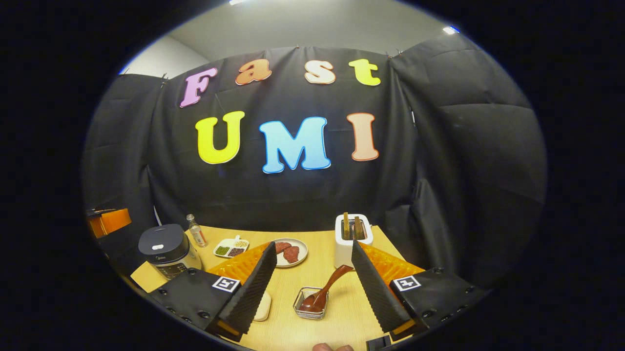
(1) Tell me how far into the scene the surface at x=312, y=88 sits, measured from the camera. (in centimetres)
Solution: Roughly 74.1 centimetres.
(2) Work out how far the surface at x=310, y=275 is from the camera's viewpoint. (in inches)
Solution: Roughly 17.6 inches.
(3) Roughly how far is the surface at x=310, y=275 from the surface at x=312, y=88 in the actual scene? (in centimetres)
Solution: Roughly 100.7 centimetres.
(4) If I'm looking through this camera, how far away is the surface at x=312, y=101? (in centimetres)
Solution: Roughly 75.6 centimetres.
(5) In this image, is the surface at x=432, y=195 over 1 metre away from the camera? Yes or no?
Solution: No.
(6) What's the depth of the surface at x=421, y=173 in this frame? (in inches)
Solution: Roughly 31.5 inches.
